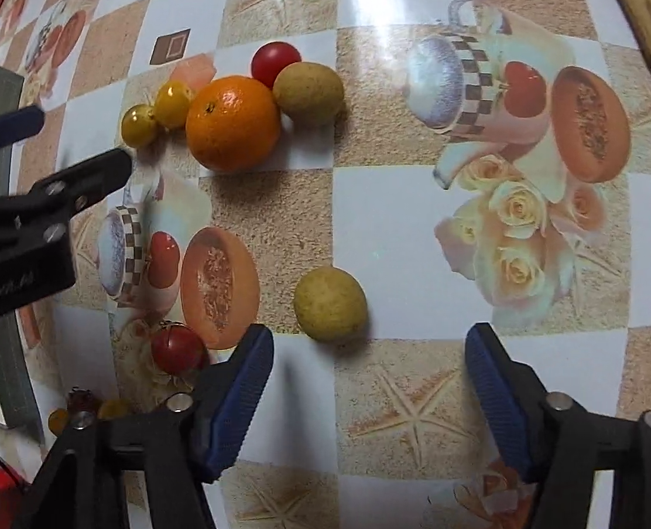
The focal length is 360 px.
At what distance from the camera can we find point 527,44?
0.117 m

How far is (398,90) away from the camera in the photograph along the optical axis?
132mm

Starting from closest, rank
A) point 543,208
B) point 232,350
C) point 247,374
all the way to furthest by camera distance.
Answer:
1. point 247,374
2. point 543,208
3. point 232,350

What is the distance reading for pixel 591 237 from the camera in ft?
0.376

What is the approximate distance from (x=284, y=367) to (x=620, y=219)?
155 millimetres

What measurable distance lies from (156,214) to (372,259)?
0.106 meters

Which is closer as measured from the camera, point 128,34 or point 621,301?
point 621,301

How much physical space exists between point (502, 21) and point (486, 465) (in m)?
0.197

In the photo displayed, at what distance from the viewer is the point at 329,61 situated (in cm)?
13.8

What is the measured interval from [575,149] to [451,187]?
5.7cm

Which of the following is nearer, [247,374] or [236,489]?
[247,374]

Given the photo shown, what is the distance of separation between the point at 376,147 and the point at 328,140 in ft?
0.064

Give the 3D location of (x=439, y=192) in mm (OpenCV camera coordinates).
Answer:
(43, -27, 130)

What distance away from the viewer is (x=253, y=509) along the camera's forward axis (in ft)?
0.509

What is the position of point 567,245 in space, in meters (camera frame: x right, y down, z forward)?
(0.094, -0.006, 0.117)

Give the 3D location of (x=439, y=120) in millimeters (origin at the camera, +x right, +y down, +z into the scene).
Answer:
(44, -56, 128)

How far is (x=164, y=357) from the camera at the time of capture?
0.462ft

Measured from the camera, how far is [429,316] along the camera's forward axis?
0.433 ft

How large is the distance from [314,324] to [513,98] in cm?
11.8

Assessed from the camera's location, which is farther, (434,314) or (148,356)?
(148,356)

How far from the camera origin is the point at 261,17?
0.147 metres

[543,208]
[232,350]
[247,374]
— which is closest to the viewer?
[247,374]

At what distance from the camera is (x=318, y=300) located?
0.392ft
